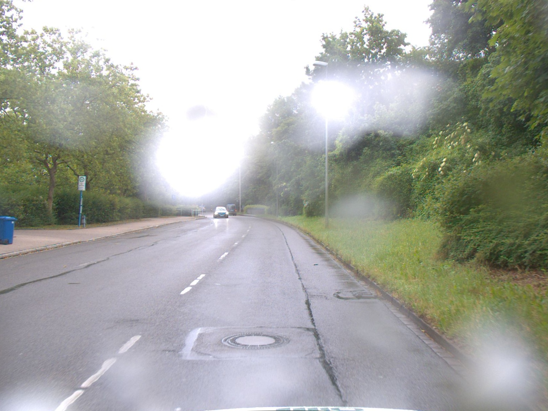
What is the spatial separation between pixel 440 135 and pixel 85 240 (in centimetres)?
2132

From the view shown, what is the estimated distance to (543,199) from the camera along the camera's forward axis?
9749 millimetres

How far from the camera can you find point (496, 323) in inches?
229

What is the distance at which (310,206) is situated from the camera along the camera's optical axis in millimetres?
51774

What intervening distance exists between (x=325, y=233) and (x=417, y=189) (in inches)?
224

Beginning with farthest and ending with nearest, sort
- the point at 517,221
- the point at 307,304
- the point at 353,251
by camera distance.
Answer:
the point at 353,251 → the point at 517,221 → the point at 307,304

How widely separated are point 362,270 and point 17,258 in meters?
11.9

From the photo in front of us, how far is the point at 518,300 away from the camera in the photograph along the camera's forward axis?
6415 mm

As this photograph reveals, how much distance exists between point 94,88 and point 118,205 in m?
14.3

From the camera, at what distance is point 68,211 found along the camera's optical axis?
39749 mm

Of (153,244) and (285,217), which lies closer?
(153,244)

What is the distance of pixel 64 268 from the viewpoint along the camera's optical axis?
14309 mm

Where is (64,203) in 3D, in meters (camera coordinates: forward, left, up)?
(39.48, 14.77, 0.11)

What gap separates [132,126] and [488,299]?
35.6 m

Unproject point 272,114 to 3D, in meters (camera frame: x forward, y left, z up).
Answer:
(70.15, 0.22, 11.02)

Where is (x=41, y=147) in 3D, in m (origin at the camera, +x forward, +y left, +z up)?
(38.66, 16.02, 3.81)

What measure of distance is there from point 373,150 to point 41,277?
30.8 metres

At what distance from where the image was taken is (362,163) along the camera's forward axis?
132 ft

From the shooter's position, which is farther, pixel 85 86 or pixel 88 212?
pixel 88 212

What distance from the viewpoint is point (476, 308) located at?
655 centimetres

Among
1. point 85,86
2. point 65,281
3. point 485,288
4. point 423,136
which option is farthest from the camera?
point 423,136

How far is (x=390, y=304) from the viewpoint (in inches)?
362
